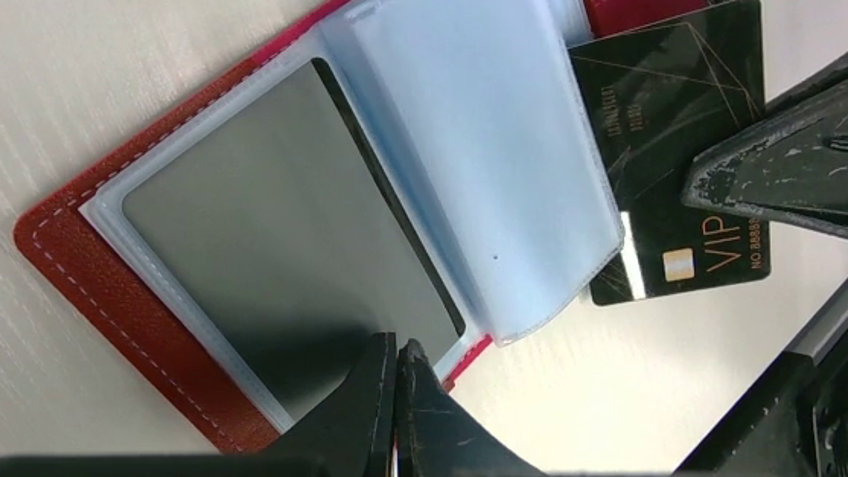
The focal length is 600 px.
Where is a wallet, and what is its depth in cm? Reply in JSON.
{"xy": [390, 169], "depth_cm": 14.2}
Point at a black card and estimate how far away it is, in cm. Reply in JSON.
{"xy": [672, 87], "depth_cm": 16.1}
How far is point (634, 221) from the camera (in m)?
0.180
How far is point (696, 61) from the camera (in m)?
0.157
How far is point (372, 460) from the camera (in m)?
0.075
